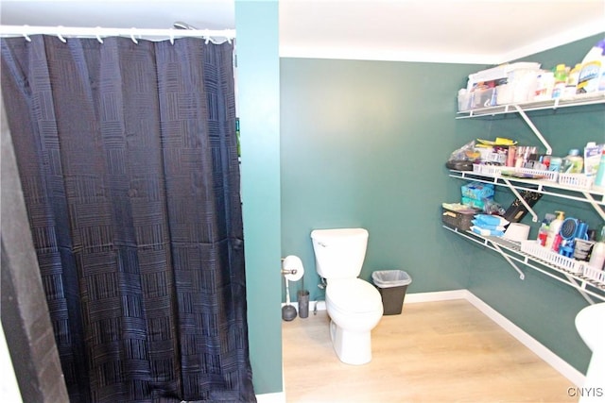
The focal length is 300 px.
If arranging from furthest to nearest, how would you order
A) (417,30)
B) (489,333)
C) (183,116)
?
(489,333) → (417,30) → (183,116)

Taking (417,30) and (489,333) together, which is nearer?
(417,30)

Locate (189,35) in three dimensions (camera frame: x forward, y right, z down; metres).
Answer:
(1.36, -0.51, -0.75)

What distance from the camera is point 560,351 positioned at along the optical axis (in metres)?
1.97

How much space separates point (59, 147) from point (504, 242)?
2706 millimetres

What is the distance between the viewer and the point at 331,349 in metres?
2.18

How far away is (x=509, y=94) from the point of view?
1962 mm

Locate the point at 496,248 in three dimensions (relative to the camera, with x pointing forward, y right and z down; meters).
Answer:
(2.24, 1.44, 0.35)

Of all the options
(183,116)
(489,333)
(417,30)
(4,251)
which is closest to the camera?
(4,251)

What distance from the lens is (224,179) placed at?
1.51m

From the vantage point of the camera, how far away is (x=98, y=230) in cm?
148

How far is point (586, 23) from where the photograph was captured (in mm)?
1732

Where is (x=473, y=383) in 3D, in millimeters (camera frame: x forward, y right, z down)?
(1854, 1050, 1123)

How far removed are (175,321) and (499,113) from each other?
266cm

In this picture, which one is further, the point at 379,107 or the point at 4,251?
the point at 379,107

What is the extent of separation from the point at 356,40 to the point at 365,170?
961 mm

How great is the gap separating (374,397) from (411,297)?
119cm

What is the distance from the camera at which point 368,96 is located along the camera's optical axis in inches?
94.0

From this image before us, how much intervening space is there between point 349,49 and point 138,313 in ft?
7.30

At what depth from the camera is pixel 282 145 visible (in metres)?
2.35

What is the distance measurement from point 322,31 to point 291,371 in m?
2.20

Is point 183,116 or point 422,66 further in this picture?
point 422,66

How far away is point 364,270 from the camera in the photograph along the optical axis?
104 inches
